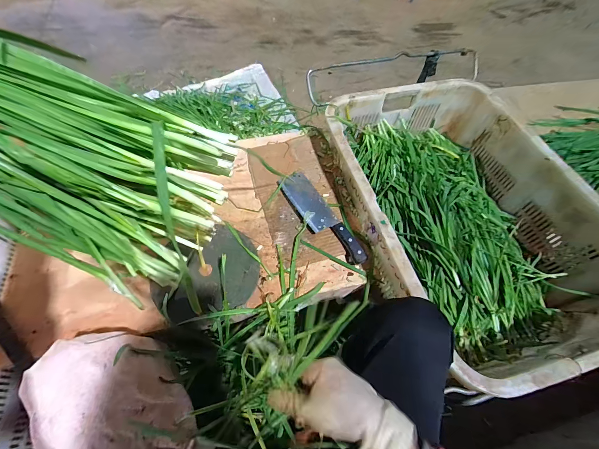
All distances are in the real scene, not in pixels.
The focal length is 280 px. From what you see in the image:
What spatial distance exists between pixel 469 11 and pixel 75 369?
2178 millimetres

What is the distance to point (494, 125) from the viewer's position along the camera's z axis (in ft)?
2.316

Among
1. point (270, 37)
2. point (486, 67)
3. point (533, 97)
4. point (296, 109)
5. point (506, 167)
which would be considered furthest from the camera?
point (270, 37)

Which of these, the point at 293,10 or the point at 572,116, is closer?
the point at 572,116

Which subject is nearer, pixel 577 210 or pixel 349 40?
pixel 577 210

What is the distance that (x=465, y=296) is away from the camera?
55.6cm

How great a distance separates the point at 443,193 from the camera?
62.1 centimetres

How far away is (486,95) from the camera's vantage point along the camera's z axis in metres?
0.708

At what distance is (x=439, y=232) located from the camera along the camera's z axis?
59.7 centimetres

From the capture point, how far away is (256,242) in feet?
1.924

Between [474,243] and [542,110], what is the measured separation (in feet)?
1.550

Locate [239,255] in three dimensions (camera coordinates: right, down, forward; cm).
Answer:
(-12.5, 6.4, 57.1)

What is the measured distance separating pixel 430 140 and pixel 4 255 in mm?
1027

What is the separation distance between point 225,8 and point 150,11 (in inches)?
15.82

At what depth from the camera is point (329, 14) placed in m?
1.560

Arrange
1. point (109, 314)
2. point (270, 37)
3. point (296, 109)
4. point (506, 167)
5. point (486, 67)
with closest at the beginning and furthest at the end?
point (109, 314), point (506, 167), point (296, 109), point (486, 67), point (270, 37)

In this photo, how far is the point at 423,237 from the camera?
61.2 centimetres

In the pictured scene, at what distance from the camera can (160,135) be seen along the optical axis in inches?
9.21

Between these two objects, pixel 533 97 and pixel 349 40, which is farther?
pixel 349 40

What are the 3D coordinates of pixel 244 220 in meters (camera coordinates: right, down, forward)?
(-0.122, -0.009, 0.611)

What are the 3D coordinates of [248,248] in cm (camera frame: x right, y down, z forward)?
(-10.8, 5.1, 58.0)

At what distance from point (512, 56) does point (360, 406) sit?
5.724 ft

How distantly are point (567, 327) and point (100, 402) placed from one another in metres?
0.820
